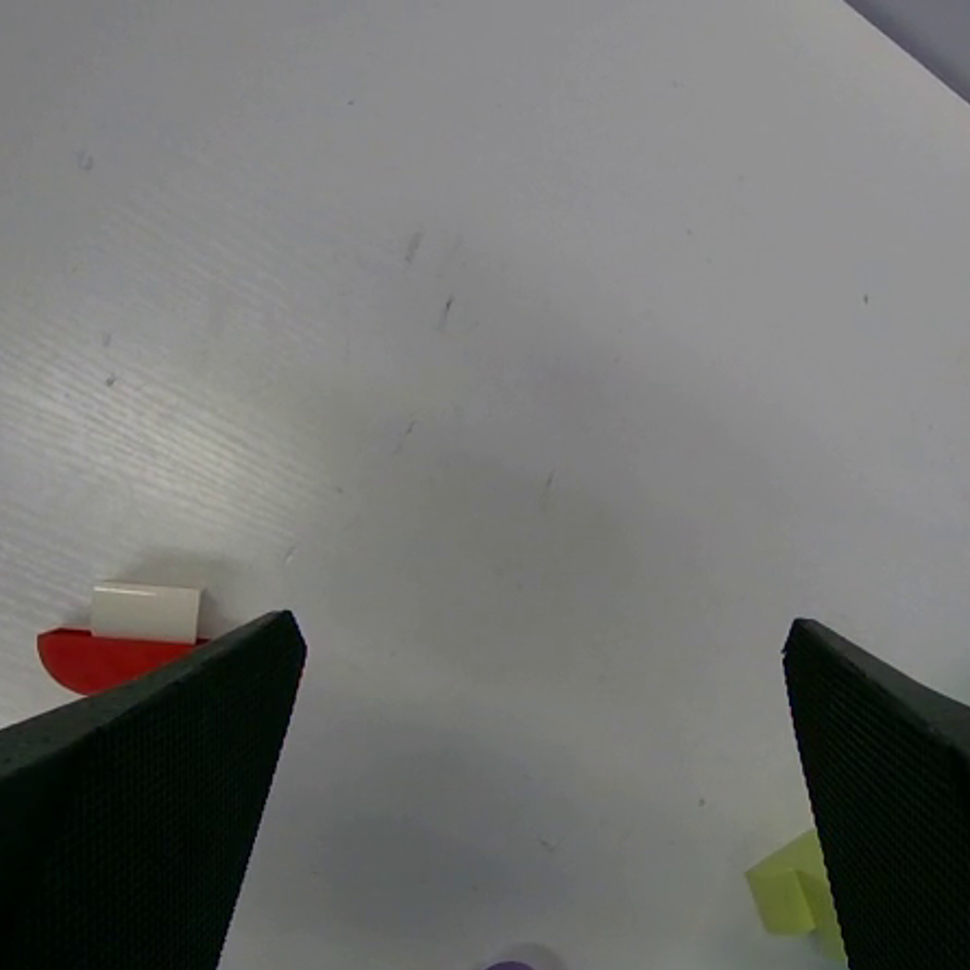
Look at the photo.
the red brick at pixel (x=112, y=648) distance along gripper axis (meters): 0.060
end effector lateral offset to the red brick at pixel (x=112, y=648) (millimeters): 143 left
